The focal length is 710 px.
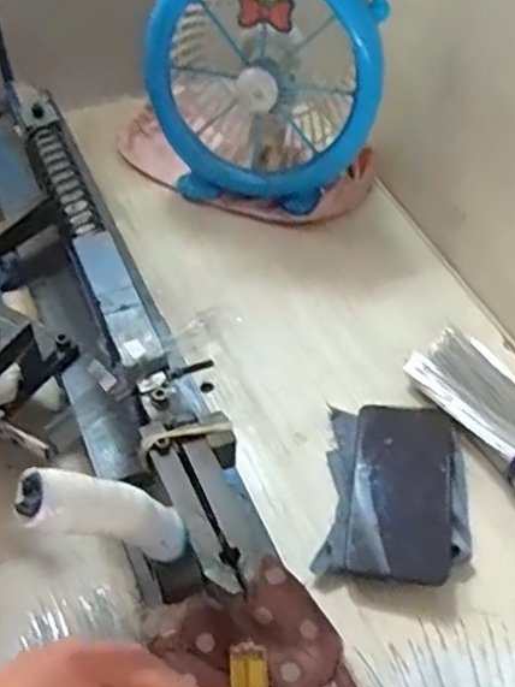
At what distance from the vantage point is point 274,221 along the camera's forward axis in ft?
2.653

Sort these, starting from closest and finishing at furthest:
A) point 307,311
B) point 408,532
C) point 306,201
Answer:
point 408,532 → point 307,311 → point 306,201

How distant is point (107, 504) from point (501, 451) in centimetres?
39.2

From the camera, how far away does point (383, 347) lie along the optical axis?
0.688 m

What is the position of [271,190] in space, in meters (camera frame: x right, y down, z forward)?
(0.014, -0.163, 0.812)

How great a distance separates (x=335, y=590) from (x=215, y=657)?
5.01 inches

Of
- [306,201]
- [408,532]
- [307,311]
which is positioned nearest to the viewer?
[408,532]

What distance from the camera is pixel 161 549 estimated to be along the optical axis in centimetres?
33.6

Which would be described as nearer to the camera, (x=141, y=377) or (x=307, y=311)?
(x=141, y=377)

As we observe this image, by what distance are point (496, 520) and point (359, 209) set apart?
0.396 metres

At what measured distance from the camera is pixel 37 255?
707 millimetres

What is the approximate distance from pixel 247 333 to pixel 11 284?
0.803 feet

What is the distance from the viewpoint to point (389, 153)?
789mm

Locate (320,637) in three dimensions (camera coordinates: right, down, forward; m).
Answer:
(0.040, 0.186, 0.430)

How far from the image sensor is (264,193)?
81.7 cm

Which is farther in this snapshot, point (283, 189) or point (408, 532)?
point (283, 189)

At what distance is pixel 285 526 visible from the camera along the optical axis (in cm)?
55.7

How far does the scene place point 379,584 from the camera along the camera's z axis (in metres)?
0.511

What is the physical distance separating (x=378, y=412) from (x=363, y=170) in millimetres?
307

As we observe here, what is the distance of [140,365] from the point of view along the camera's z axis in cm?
45.2

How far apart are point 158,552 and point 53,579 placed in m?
0.230

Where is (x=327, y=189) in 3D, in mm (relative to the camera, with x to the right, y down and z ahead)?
(75, -160, 794)

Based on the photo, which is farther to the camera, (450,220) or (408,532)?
(450,220)
